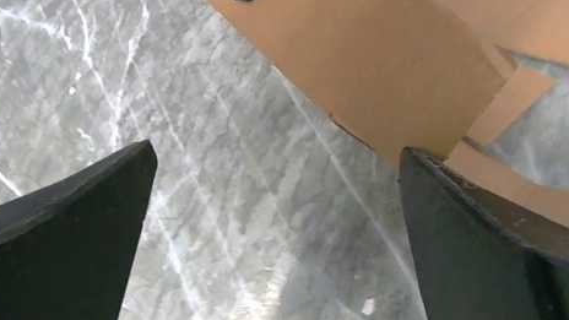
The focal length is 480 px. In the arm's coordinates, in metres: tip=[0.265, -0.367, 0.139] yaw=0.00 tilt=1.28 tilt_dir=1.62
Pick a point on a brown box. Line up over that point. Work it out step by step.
Brown box: pixel (386, 44)
Going straight down, the gripper lands at: (319, 217)
Offset right in the image ≈ 0.036 m
Offset up in the image ≈ 0.032 m
Image right, in the arm's axes = (cos(yaw), sin(yaw)) = (cos(0.00), sin(0.00)) = (1.000, 0.000)
Image up, in the arm's axes = (-sin(yaw), cos(yaw)) = (0.000, 1.000)
Move = offset right × image right + offset up × image up = 0.036 × (1.000, 0.000) + 0.032 × (0.000, 1.000) = (0.036, 0.032) m
Target = tip + move = (0.265, -0.367) + (0.036, 0.032) = (0.301, -0.335) m
Distance to move = √(0.036² + 0.032²) = 0.048 m
Already lined up (within 0.02 m)? 0.048 ≥ 0.02, so no
